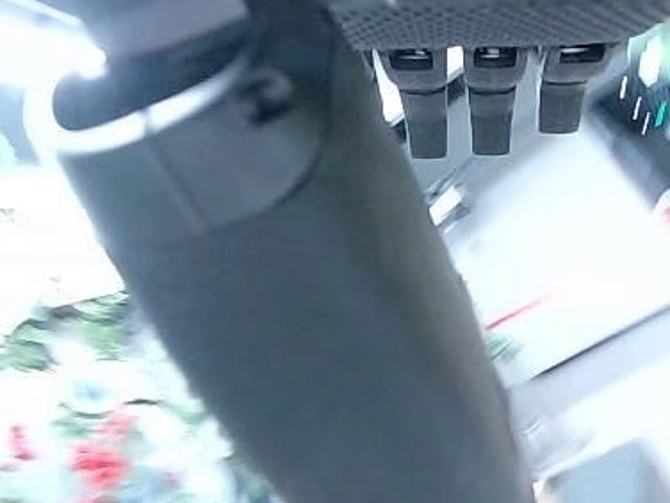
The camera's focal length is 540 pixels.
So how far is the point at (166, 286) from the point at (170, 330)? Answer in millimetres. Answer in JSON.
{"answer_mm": 8}
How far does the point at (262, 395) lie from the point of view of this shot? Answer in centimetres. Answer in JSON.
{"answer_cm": 7.2}
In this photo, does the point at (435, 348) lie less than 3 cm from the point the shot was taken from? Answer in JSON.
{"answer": false}
